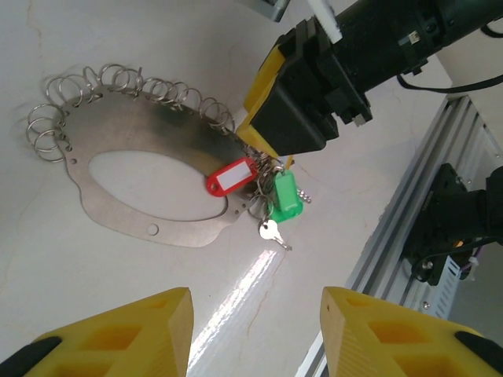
so is the red tag near (x=233, y=175) left of the tool tip or what
(Y/N) -> Y
Determine if the end effector, advanced 30 cm along its pointing direction, would still be short of the small silver key near (x=271, y=232). (Y/N) -> N
Please say distance from gripper finger tip until the green tag near (x=284, y=194). Give it in centimeters. -> 20.1 cm
